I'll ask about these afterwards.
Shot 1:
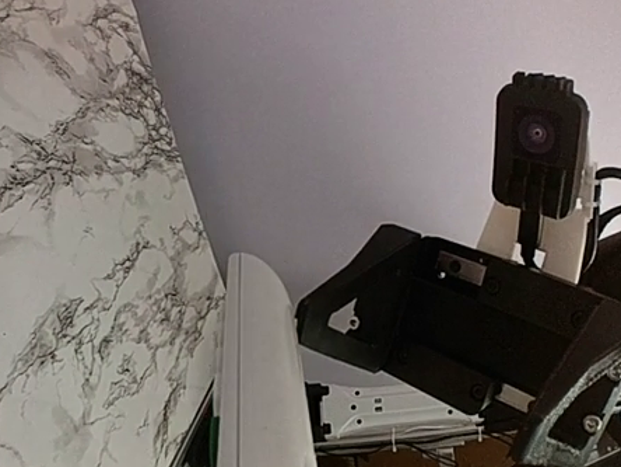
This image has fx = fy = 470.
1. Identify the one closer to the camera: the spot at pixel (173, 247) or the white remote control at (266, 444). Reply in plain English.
Out of the spot at pixel (173, 247) and the white remote control at (266, 444), closest to the camera is the white remote control at (266, 444).
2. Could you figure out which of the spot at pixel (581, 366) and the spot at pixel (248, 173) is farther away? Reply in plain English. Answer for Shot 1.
Measured from the camera, the farther of the spot at pixel (581, 366) and the spot at pixel (248, 173) is the spot at pixel (248, 173).
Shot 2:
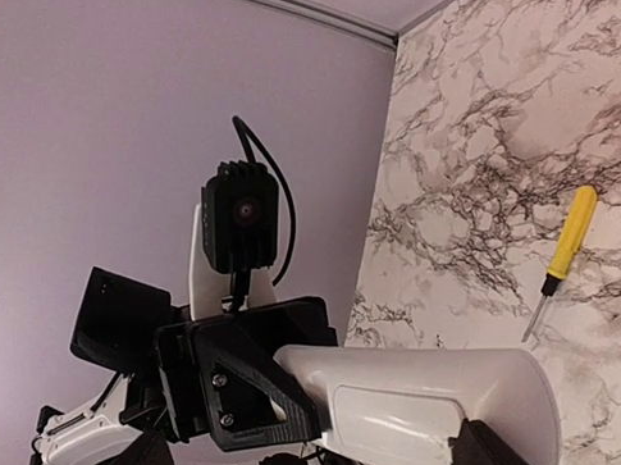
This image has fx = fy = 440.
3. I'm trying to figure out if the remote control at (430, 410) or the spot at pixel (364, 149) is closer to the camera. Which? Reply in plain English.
Comparing the remote control at (430, 410) with the spot at pixel (364, 149), the nearer to the camera is the remote control at (430, 410).
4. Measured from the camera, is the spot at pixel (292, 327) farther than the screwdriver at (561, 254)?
no
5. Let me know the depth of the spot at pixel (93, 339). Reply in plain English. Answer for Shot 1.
The spot at pixel (93, 339) has a depth from the camera of 38.5 cm.
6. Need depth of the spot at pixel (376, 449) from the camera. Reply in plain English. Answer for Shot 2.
The distance between the lens and the spot at pixel (376, 449) is 13.0 cm.
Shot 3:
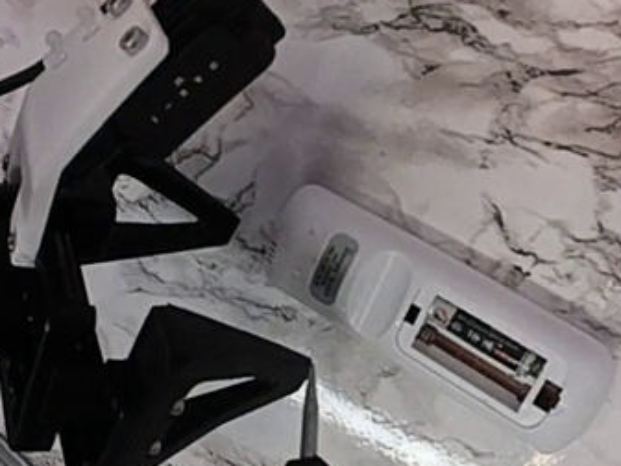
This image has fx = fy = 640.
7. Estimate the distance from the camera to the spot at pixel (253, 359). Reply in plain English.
The camera sees the spot at pixel (253, 359) at a depth of 19.0 cm.
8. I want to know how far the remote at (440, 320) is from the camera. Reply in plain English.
The estimated depth of the remote at (440, 320) from the camera is 21.9 cm.
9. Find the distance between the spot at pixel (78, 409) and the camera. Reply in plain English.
The camera depth at the spot at pixel (78, 409) is 17.1 cm.
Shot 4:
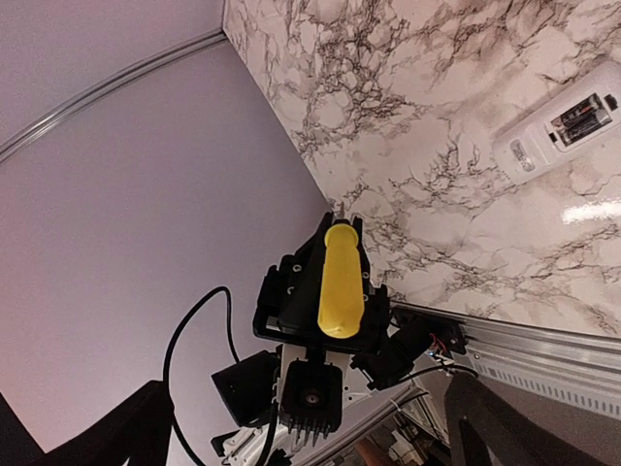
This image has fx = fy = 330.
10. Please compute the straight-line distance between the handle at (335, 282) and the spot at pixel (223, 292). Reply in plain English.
Going straight from the handle at (335, 282) to the spot at pixel (223, 292) covers 59.7 cm.
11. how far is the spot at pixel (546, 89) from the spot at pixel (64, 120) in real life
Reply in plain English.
The straight-line distance between the spot at pixel (64, 120) and the spot at pixel (546, 89) is 87.8 cm.
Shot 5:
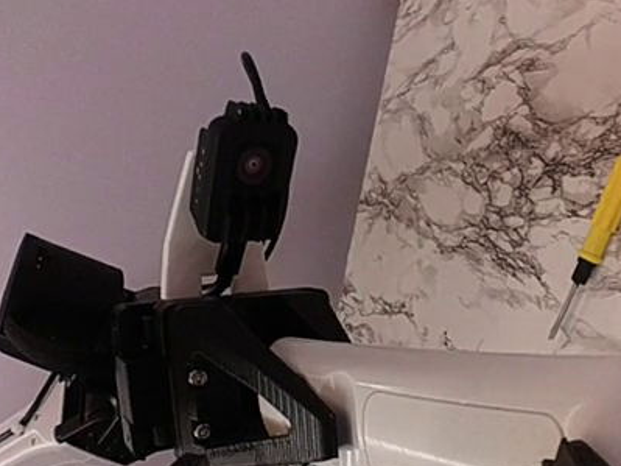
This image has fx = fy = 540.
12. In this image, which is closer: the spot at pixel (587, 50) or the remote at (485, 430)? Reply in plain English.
Measured from the camera, the closer of the spot at pixel (587, 50) and the remote at (485, 430) is the remote at (485, 430).
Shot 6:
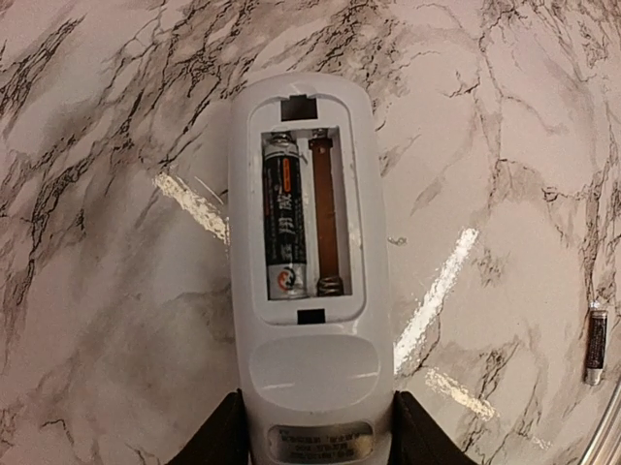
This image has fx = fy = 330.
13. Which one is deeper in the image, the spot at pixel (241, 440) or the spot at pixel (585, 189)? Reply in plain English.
When the spot at pixel (585, 189) and the spot at pixel (241, 440) are compared by camera distance, the farther is the spot at pixel (585, 189).
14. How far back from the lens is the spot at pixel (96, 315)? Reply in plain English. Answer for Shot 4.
The distance between the lens and the spot at pixel (96, 315) is 61.7 cm.
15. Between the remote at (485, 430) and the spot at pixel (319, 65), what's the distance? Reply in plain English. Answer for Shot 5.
distance from the remote at (485, 430) to the spot at pixel (319, 65) is roughly 73.9 cm
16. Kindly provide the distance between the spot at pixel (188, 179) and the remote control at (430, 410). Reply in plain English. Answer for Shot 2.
The remote control at (430, 410) lies at a distance from the spot at pixel (188, 179) of about 66.8 cm.
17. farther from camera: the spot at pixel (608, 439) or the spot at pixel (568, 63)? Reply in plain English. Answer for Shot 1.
From the camera's viewpoint, the farther of the spot at pixel (608, 439) and the spot at pixel (568, 63) is the spot at pixel (608, 439).
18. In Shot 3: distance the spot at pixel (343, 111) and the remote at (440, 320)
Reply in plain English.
The remote at (440, 320) lies at a distance from the spot at pixel (343, 111) of about 9.6 cm.
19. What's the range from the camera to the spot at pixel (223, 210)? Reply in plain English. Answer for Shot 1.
Seen from the camera, the spot at pixel (223, 210) lies at a depth of 70.9 cm.
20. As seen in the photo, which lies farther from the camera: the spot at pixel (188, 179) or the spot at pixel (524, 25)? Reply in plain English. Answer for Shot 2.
Of the two, the spot at pixel (188, 179) and the spot at pixel (524, 25), the farther is the spot at pixel (188, 179).
